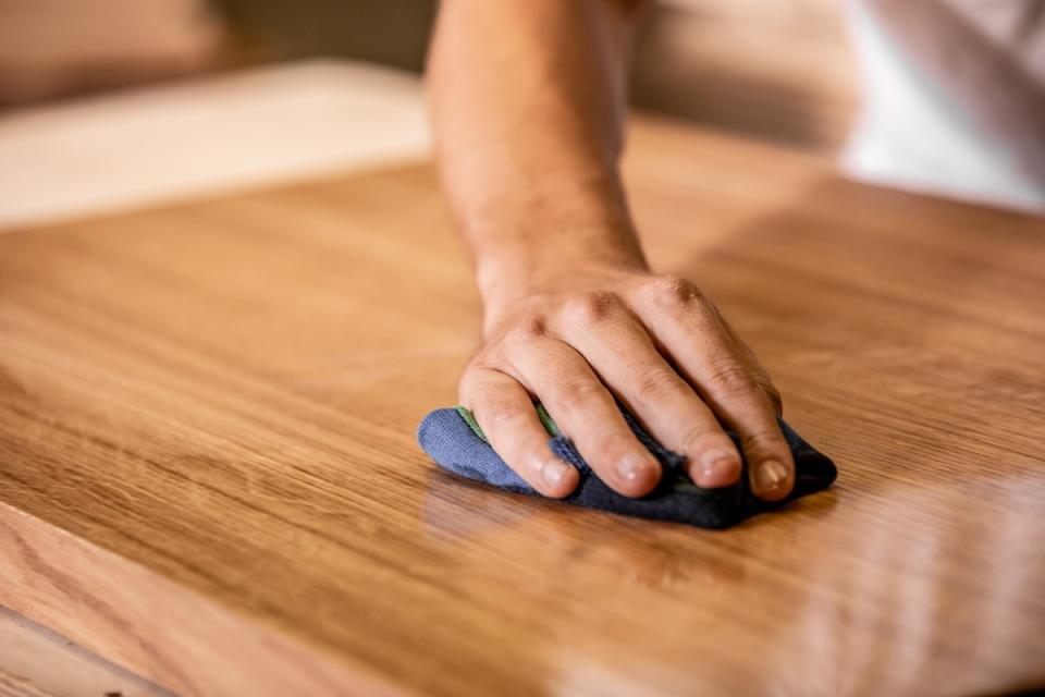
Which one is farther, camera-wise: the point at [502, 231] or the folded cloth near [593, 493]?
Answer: the point at [502, 231]
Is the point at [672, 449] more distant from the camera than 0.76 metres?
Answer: no
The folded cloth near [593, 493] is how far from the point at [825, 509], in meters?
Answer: around 0.072 metres
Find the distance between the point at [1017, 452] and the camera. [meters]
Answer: around 0.612 metres
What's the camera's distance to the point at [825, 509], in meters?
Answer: around 0.574 metres
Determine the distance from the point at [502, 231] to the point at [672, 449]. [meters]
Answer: around 0.167 metres
